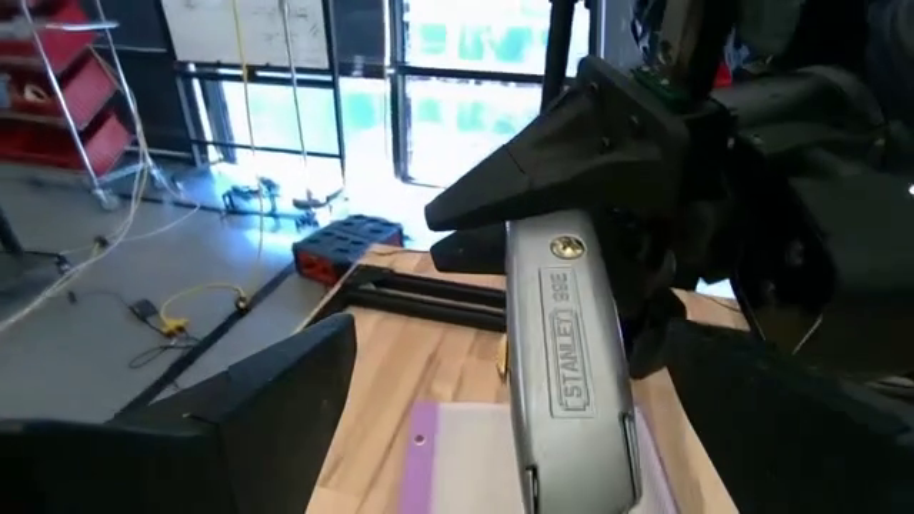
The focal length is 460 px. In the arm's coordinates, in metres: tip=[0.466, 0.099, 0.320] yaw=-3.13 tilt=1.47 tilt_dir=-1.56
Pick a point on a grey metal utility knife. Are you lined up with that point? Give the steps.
Grey metal utility knife: pixel (573, 356)
Spot straight below the gripper: (503, 341)
Gap right in the picture ≈ 0.015 m
Gap up in the picture ≈ -0.005 m
Picture right, in the arm's axes = (cos(yaw), sin(yaw)) = (cos(-3.13), sin(-3.13)) = (-1.000, -0.012)
Picture up, in the arm's axes = (-sin(yaw), cos(yaw)) = (0.012, -1.000)
Move = gap right × picture right + gap up × picture up = 0.015 × (-1.000, -0.012) + (-0.005) × (0.012, -1.000) = (-0.015, 0.005) m
Target = tip + move = (0.466, 0.099) + (-0.015, 0.005) = (0.451, 0.104) m
Length of the move = √((-0.015)² + 0.005²) = 0.016 m
Lined up (within 0.02 m)? 0.016 < 0.02, so yes
